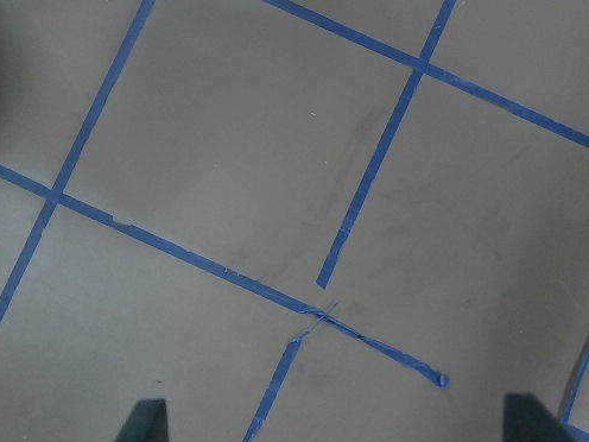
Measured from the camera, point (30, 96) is 48 centimetres away.
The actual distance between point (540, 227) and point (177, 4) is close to 38 centimetres.
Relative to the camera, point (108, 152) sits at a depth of 48 centimetres.
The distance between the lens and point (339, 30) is 49 centimetres.
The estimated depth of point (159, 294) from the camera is 48 centimetres.
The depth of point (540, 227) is 49 centimetres.
